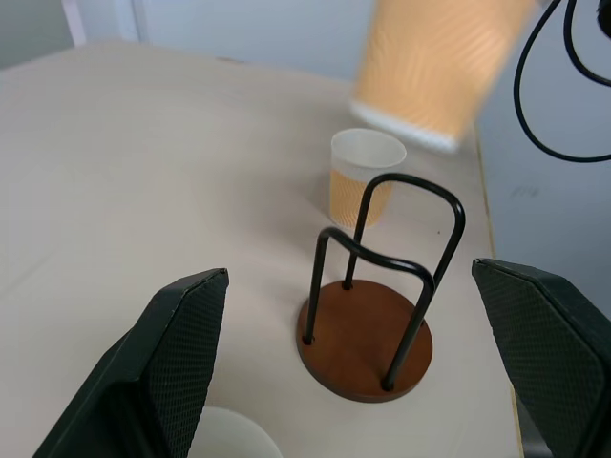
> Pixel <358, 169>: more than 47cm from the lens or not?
No.
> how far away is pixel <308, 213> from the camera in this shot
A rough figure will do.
The depth at pixel <308, 213> is 39cm.
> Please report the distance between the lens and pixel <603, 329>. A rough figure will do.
From the lens, pixel <603, 329> is about 6cm away.
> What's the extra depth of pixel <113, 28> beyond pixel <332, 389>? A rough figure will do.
The depth of pixel <113, 28> exceeds that of pixel <332, 389> by 57cm.
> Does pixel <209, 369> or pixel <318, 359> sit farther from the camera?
Comparing how far pixel <209, 369> and pixel <318, 359> are from the camera, the farther is pixel <318, 359>.
